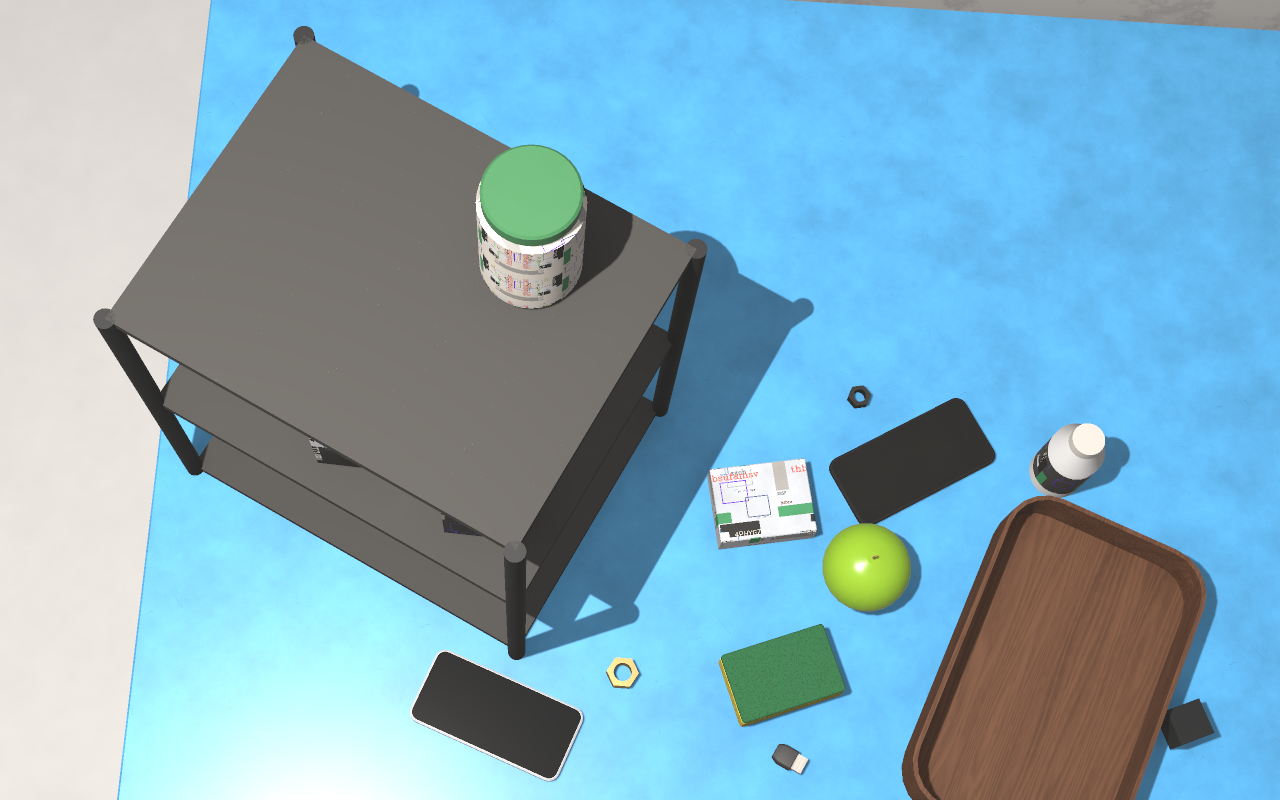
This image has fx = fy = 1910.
For this image, is pixel (x=55, y=41) less than 100 centimetres away from the camera? Answer yes or no.
no
Please report the distance between the lens and the phone @ (x=496, y=715). Give it in centimeters.
approximately 172 centimetres
I need to know which of pixel (x=366, y=200) and pixel (x=268, y=498) is farther from the camera.
pixel (x=268, y=498)
distance from the sponge @ (x=781, y=675) to the nut @ (x=863, y=392), in centimeters?
approximately 29 centimetres
Which of these is closer to the viewer: pixel (x=52, y=568) or the sponge @ (x=781, y=675)?
the sponge @ (x=781, y=675)
Which is nearer to us in this shot, pixel (x=558, y=468) or the nut @ (x=863, y=392)?
pixel (x=558, y=468)
